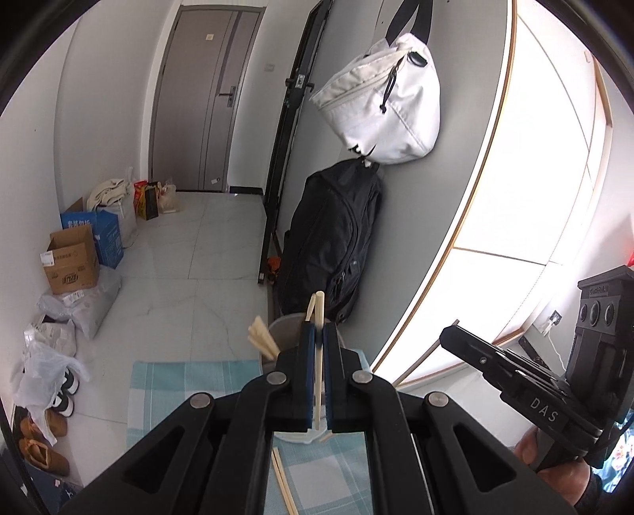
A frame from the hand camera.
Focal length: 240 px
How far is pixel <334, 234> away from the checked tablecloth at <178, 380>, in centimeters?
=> 40.3 cm
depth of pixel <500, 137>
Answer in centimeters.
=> 27.8 cm
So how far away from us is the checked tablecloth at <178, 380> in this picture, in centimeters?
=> 33.4 cm
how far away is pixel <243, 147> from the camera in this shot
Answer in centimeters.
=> 209.5 cm
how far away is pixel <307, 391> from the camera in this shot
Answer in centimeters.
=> 7.3 cm
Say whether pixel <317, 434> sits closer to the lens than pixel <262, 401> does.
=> No
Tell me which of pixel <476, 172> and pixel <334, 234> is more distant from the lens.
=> Pixel <334, 234>
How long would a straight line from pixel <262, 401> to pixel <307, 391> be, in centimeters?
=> 1.5 cm
